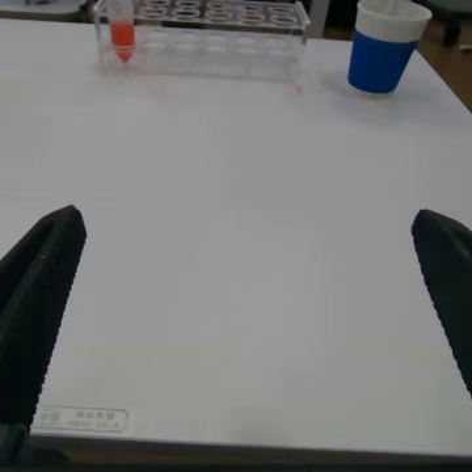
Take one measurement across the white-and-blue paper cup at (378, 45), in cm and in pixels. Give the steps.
True span ≈ 6.4 cm
Edges: (354, 42), (414, 50)
Span in the image = √((414 - 354)² + (50 - 42)²) = 61 px
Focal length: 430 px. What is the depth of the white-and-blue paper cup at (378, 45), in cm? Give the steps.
Depth = focal length · true span / span in the image = 430 · 6.4 / 61 = 45.1 cm
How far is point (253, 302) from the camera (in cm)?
27.7
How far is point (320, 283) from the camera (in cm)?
29.1
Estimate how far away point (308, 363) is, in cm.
24.7
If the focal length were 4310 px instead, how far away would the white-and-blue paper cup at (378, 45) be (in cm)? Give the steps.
Depth = focal length · true span / span in the image = 4310 · 6.4 / 61 = 452.2 cm
